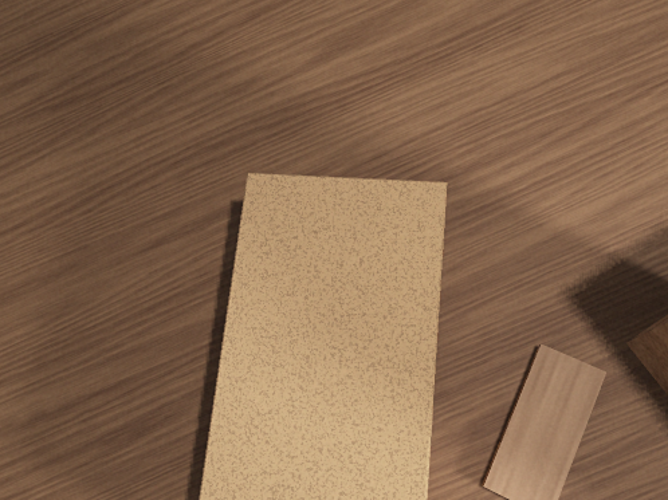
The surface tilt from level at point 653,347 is 90°.
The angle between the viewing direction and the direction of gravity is 17°.
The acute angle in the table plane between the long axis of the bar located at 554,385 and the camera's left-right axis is 64°.
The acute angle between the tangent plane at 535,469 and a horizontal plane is 0°.
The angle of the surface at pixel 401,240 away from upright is 90°.
